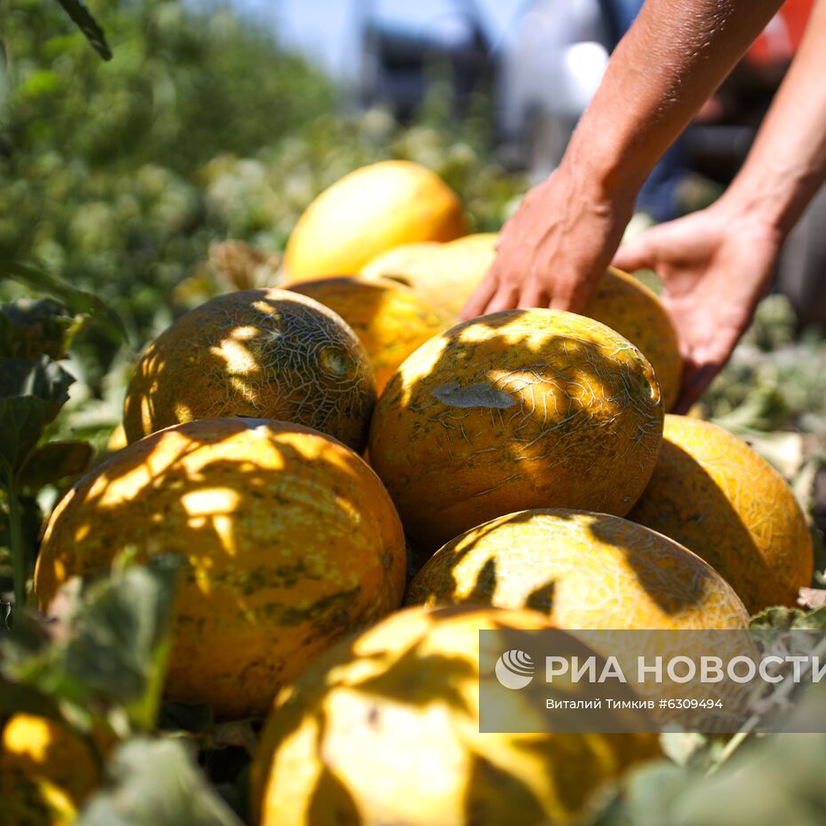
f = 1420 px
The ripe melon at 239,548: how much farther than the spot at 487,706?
Approx. 10.7 cm
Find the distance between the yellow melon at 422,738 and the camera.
Approx. 65.1 cm
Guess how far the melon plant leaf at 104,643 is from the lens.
Approx. 61.0 cm
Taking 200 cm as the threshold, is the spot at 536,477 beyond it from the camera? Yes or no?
No
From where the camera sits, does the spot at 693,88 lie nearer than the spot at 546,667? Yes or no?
No
